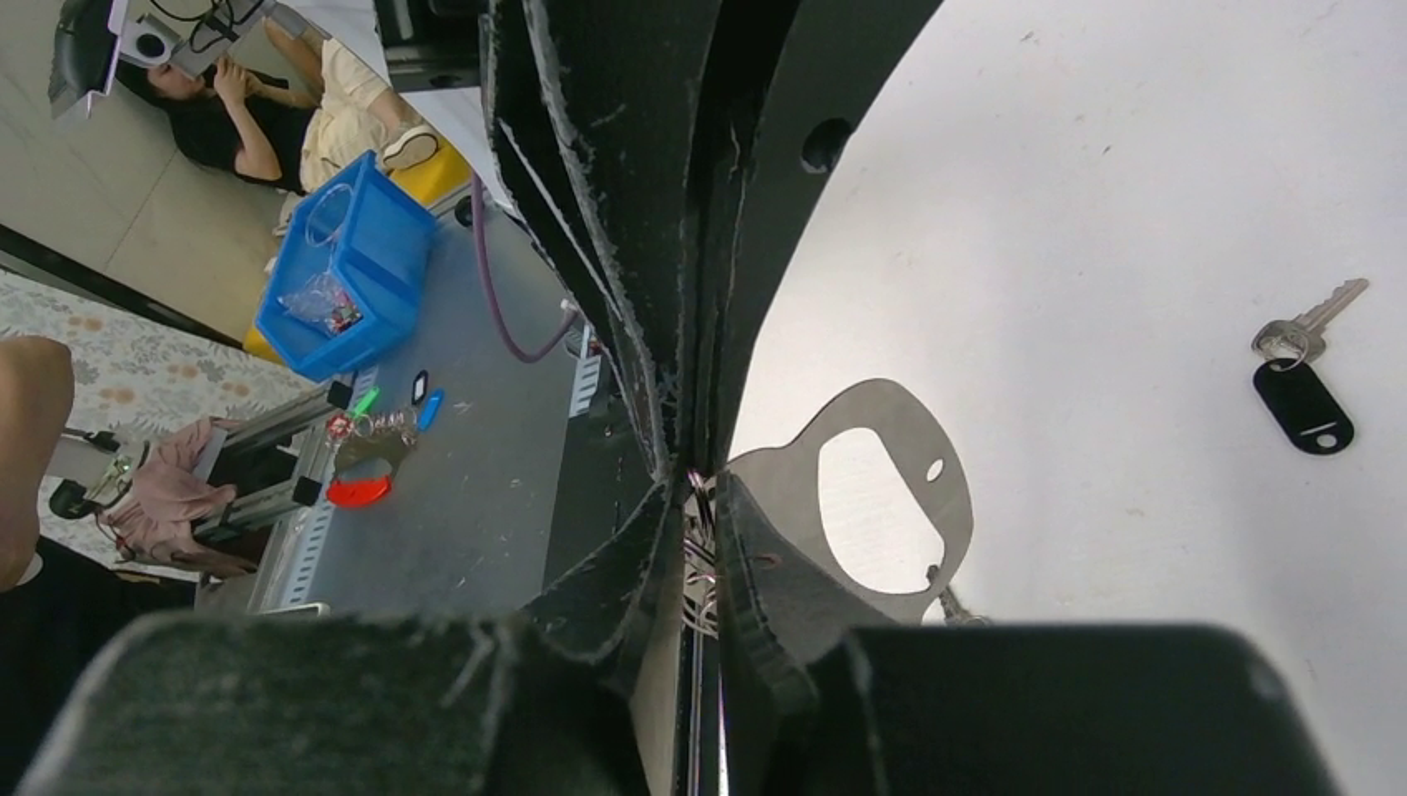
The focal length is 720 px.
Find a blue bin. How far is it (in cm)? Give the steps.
Location: (359, 228)
Edge pixels: (272, 345), (422, 207)
Apparent size = √((422 - 272)² + (345 - 207)²) = 204 px
Physical size ≈ 24.7 cm
Depth = focal length · physical size / apparent size = 720 · 24.7 / 204 = 87.2 cm
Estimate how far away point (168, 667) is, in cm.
3.2
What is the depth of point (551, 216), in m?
0.147
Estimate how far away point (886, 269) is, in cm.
48.5
